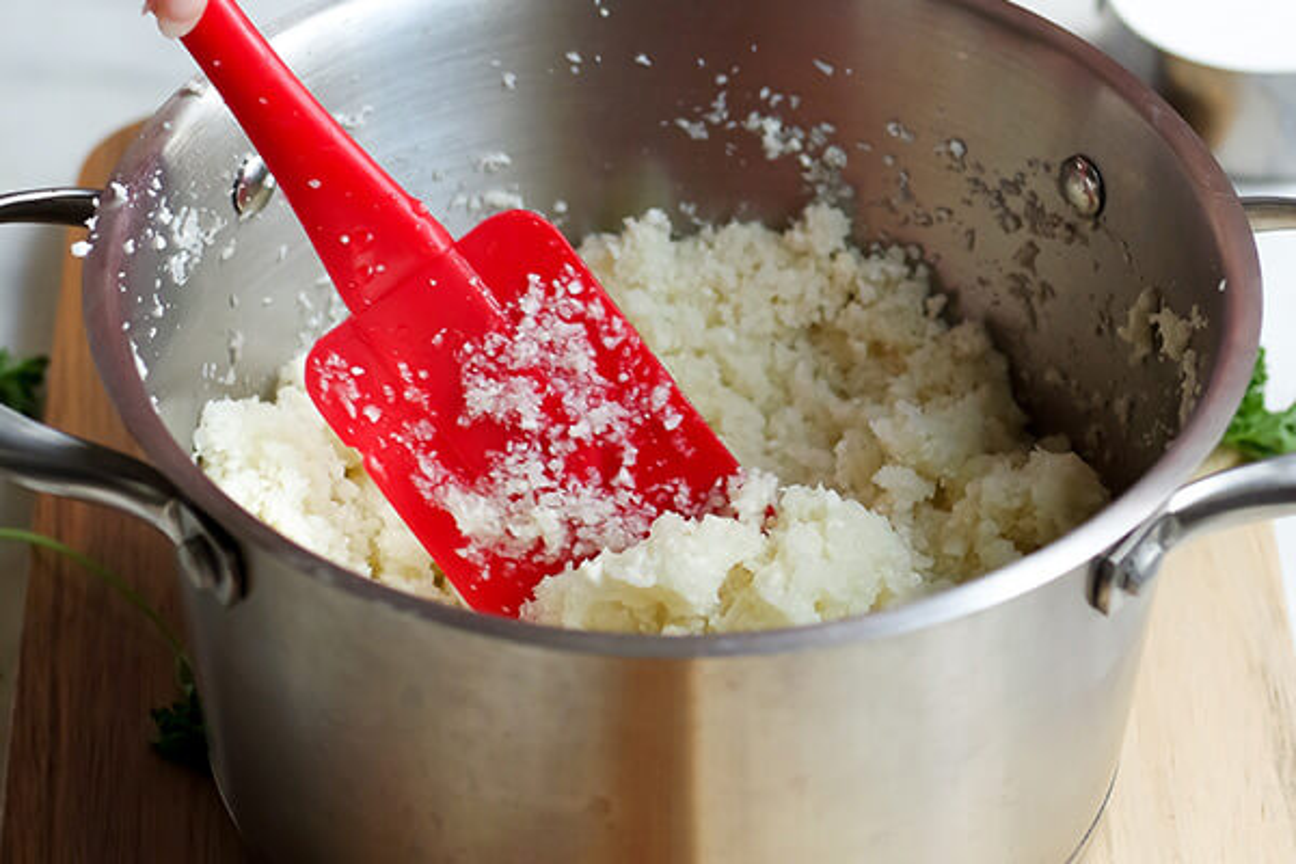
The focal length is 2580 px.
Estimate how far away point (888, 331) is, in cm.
59.8
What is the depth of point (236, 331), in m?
0.570
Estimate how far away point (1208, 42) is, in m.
0.695
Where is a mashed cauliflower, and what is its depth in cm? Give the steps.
Position in the image: (785, 400)
Edges: (214, 478), (1057, 439)
Size in pixels = √((1057 − 214)² + (478 − 439)²) = 844 px
True size ≈ 18.5 cm
Distance from the camera = focal length × true size / size in pixels = 2580 × 18.5 / 844 = 56.6 cm
